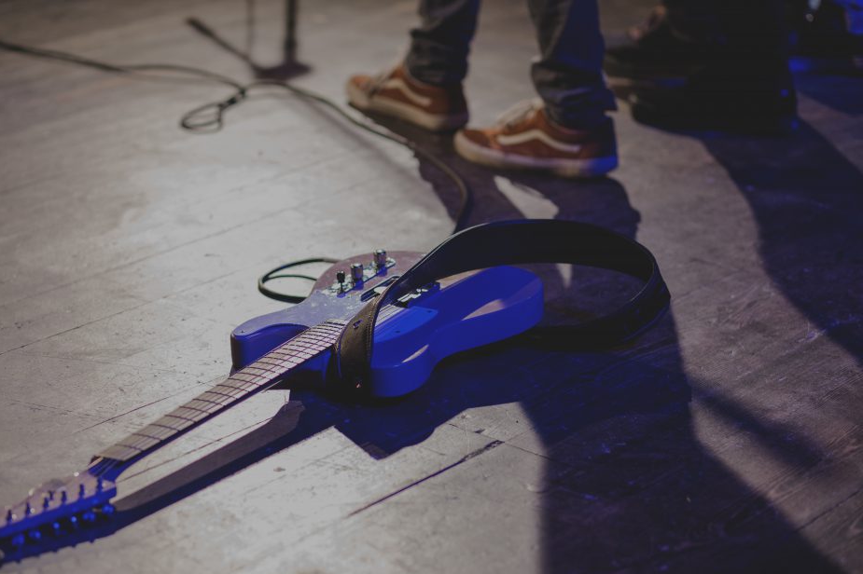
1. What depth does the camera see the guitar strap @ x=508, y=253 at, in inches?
91.5 in.
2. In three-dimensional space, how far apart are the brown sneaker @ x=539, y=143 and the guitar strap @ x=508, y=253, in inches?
24.7 in.
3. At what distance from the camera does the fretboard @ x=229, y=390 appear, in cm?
205.2 cm.
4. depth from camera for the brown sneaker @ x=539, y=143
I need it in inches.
114.2 in.
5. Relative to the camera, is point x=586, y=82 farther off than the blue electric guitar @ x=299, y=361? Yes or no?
Yes.
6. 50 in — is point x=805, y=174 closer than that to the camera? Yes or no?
No.
